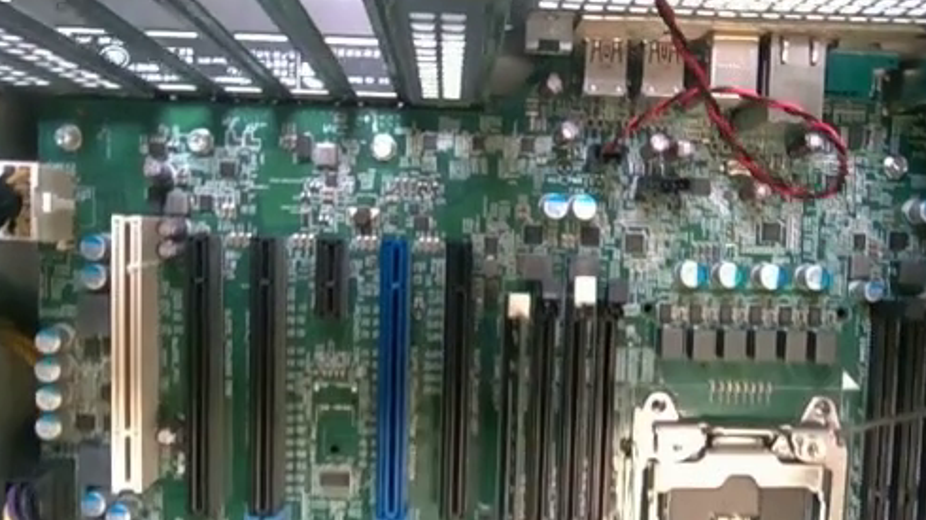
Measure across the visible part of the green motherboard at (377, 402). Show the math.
Physical size ≈ 26.8 cm
Edges: (65, 422), (867, 373)
Size in pixels = √((867 - 65)² + (422 - 373)²) = 803 px
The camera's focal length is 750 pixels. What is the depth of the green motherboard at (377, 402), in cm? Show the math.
Depth = focal length · physical size / size in pixels = 750 · 26.8 / 803 = 25.0 cm
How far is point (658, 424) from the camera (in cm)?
24.7
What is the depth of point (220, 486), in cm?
24.2
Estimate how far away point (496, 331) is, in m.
0.25
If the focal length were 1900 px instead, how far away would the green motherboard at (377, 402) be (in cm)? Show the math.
Depth = focal length · physical size / size in pixels = 1900 · 26.8 / 803 = 63.4 cm
